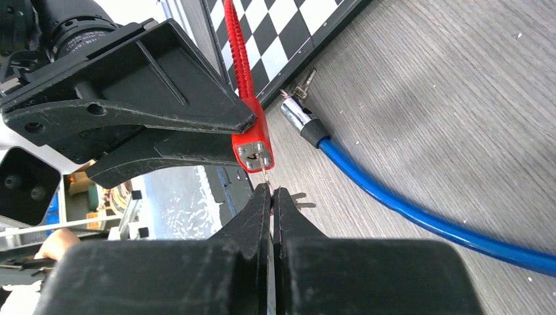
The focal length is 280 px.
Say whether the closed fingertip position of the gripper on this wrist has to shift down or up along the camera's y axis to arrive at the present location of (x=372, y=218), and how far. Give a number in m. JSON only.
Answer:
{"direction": "down", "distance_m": 0.036}

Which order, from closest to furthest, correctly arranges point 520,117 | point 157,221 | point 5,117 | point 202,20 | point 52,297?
point 52,297, point 5,117, point 520,117, point 202,20, point 157,221

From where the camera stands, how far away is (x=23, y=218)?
0.175 metres

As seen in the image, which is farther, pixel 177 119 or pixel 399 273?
pixel 177 119

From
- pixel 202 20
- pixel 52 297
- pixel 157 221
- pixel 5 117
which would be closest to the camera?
pixel 52 297

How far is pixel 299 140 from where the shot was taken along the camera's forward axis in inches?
12.50

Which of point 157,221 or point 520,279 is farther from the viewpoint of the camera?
point 157,221

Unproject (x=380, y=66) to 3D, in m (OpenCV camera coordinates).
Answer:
(0.086, -0.078, 0.240)

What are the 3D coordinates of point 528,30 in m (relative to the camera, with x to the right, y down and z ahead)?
(0.148, -0.076, 0.167)

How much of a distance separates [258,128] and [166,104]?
52 mm

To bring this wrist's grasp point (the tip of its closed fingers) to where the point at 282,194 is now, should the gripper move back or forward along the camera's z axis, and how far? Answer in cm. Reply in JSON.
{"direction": "back", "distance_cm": 2.5}

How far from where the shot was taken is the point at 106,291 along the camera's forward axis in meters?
0.031

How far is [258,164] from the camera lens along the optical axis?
16.3cm

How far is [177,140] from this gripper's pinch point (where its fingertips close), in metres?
0.083

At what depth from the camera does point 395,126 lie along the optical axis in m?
0.232

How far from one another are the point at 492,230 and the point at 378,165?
9.1 centimetres

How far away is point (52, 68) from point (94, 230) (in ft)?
12.398

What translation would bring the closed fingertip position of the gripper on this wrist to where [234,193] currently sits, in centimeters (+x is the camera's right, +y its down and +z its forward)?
(-6.5, 3.7, 27.9)

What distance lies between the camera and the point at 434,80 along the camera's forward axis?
208 millimetres

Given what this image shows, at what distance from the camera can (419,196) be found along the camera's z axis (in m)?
0.220

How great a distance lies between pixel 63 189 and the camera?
10.767ft

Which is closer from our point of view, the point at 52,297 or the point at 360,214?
the point at 52,297

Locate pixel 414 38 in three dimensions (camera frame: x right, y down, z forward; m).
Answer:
(0.104, -0.093, 0.217)

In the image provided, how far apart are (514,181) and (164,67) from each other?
0.224 m

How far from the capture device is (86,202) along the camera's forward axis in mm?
3481

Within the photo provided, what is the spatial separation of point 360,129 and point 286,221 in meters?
0.186

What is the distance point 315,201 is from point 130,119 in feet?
0.673
